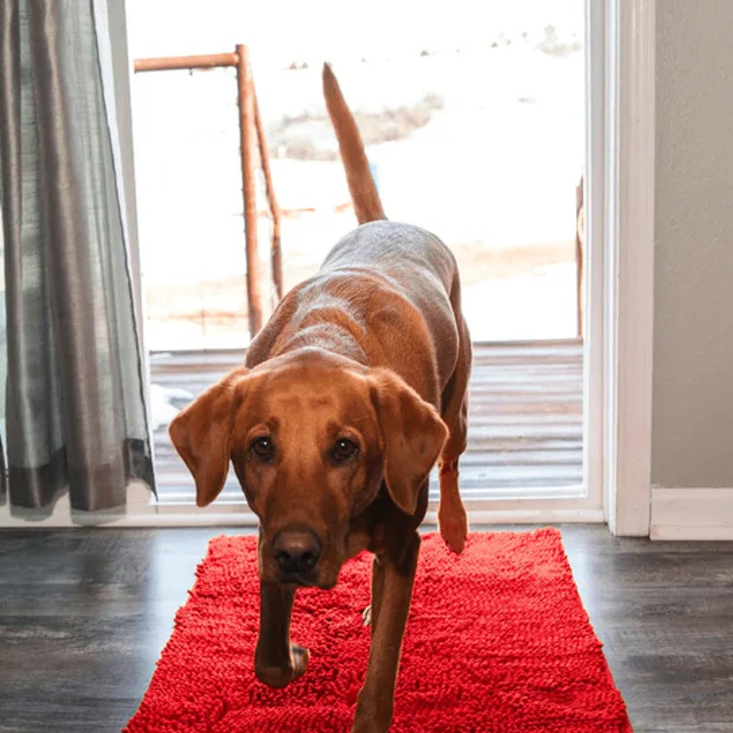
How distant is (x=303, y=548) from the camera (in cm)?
142

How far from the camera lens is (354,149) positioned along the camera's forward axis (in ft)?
7.86

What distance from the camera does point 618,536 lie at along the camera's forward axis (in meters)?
2.62

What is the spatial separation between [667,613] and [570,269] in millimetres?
3256

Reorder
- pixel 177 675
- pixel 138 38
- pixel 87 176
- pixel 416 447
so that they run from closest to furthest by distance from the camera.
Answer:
1. pixel 416 447
2. pixel 177 675
3. pixel 87 176
4. pixel 138 38

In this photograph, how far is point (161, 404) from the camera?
420 cm

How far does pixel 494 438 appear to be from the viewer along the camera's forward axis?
3.63 metres

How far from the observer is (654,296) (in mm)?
2542

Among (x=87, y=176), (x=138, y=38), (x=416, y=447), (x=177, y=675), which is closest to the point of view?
(x=416, y=447)

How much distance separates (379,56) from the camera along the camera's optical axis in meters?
5.07

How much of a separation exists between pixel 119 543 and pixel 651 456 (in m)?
1.28

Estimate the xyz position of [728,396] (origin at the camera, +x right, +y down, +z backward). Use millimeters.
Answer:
(830, 68, -2577)

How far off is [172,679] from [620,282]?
132 cm

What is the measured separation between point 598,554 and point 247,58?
3092 mm

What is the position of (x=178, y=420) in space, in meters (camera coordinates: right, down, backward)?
(-0.27, 0.08, -1.59)

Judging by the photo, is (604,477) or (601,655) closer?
(601,655)

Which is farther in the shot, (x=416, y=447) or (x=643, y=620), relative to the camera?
(x=643, y=620)

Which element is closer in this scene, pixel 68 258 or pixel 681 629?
pixel 681 629

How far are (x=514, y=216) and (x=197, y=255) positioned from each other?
1513mm

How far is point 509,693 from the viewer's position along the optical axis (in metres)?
1.84

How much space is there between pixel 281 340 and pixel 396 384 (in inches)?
11.2

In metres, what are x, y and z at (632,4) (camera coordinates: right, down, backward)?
(0.57, -0.78, -2.40)

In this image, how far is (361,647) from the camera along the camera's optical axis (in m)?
2.02
